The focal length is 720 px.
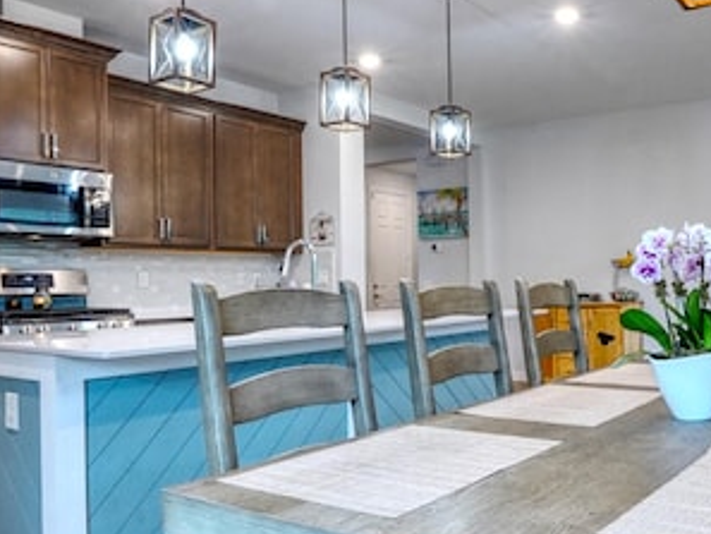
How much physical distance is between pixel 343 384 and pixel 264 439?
1.32 meters

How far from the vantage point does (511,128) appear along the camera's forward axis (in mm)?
7424

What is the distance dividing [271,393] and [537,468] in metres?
0.56

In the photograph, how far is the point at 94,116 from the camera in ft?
15.3

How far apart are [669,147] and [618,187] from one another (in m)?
0.60

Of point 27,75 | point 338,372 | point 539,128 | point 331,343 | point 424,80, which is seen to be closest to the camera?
point 338,372

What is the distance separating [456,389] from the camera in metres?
3.46

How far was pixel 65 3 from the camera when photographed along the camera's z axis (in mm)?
4504

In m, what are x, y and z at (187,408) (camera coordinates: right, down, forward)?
(-0.54, 0.48, 2.62)

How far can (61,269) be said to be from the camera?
4.95 metres

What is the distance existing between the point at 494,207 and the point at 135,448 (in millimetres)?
5580

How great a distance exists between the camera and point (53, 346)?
7.52ft

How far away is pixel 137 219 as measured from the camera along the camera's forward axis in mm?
5037

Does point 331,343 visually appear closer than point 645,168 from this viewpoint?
Yes

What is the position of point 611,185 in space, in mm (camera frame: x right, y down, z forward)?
(2471, -790, 6664)

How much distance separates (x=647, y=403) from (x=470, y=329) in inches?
77.6

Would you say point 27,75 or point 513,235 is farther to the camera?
point 513,235

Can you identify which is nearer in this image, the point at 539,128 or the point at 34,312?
the point at 34,312

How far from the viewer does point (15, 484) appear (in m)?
2.51

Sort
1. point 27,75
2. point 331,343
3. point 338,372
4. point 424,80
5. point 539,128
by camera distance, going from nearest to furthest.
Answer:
point 338,372 → point 331,343 → point 27,75 → point 424,80 → point 539,128

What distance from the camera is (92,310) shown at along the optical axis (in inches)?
192

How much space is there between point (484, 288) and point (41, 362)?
132 cm

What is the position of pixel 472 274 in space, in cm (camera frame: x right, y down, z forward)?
(125, 8, 752)
